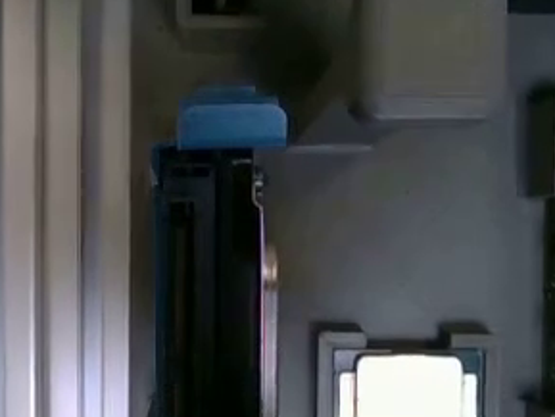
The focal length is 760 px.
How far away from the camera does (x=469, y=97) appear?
15.4 cm

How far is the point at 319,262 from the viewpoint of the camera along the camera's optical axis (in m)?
0.282

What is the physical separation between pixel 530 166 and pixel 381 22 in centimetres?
15.5

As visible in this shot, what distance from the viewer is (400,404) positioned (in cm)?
27.0

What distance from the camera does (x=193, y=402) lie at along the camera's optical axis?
11.9 cm

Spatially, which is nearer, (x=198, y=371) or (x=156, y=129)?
(x=198, y=371)

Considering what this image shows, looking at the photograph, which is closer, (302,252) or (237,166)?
(237,166)

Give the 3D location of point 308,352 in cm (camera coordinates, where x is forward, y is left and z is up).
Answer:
(28.1, -1.1, -5.3)

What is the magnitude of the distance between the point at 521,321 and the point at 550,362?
0.017 meters

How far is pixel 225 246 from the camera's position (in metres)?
0.121

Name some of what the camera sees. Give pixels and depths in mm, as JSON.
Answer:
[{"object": "disk", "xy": [210, 346], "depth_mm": 120}, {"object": "silver-topped chip", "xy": [408, 410], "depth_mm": 271}, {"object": "grey tray", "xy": [396, 248], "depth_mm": 285}]

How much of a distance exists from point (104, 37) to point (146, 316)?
108mm

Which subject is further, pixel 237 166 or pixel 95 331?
pixel 95 331

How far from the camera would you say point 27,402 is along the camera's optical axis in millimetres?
281

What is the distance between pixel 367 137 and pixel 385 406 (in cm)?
9.5

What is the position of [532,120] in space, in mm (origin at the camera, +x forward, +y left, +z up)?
(289, -89, 31)

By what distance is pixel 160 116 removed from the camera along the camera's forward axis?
28.2cm

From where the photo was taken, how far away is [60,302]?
0.927ft
